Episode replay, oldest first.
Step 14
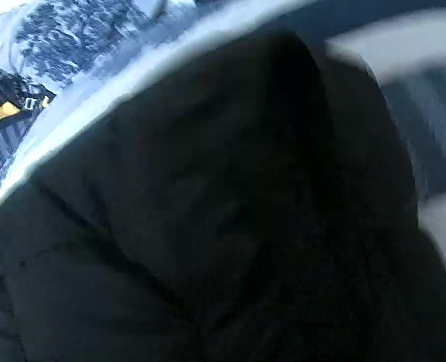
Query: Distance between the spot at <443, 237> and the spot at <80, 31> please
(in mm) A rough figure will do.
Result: 603 mm.
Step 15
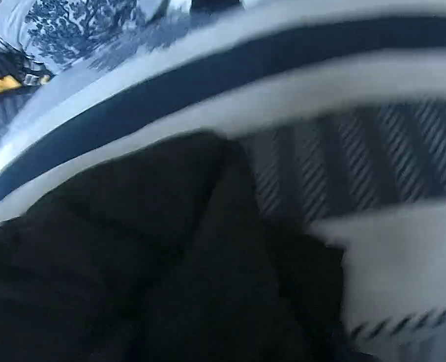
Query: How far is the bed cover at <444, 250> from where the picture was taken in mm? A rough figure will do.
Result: 142 mm.
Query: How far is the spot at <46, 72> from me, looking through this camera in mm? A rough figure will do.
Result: 637 mm.
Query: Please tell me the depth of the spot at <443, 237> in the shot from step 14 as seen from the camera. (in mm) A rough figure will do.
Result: 117 mm.
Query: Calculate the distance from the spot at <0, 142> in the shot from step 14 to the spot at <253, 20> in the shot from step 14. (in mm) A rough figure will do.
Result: 665 mm.
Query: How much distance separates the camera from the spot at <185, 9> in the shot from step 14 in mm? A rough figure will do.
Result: 433 mm.
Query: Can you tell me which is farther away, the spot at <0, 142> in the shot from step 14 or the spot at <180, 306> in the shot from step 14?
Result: The spot at <0, 142> in the shot from step 14.
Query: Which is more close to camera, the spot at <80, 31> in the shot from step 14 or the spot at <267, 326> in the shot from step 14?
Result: The spot at <267, 326> in the shot from step 14.
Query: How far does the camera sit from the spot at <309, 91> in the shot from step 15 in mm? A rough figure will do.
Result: 254 mm.
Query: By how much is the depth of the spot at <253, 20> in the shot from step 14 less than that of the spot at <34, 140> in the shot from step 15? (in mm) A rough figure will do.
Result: 173 mm.
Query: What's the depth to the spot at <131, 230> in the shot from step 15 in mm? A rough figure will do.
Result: 179 mm.
